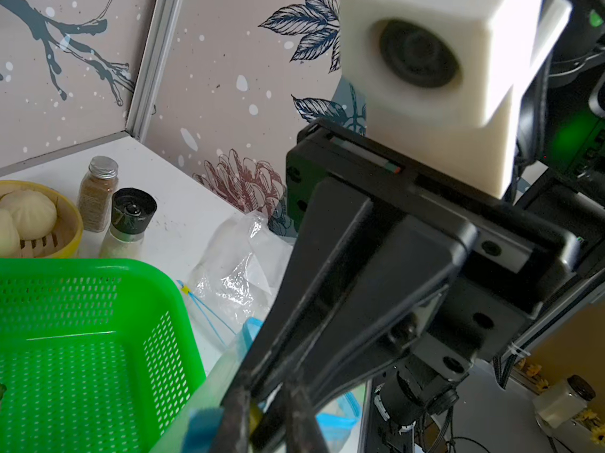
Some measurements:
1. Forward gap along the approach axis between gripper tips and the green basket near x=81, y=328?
11.1 in ahead.
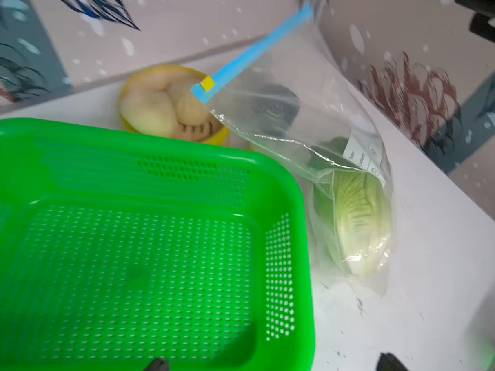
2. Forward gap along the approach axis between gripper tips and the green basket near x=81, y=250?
8.8 in ahead.
